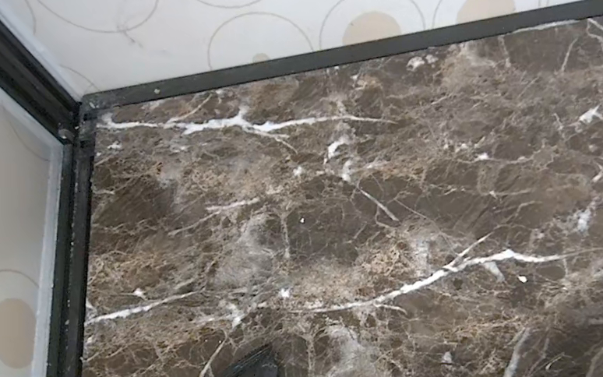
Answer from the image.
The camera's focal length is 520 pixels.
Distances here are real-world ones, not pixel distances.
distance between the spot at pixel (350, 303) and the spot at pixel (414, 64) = 220 mm
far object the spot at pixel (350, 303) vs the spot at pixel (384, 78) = the spot at pixel (384, 78)
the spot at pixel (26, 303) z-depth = 496 mm
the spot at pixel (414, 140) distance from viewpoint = 458 mm
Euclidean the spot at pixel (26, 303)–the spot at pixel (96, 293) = 85 mm
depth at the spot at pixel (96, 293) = 458 mm
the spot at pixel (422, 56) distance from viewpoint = 495 mm
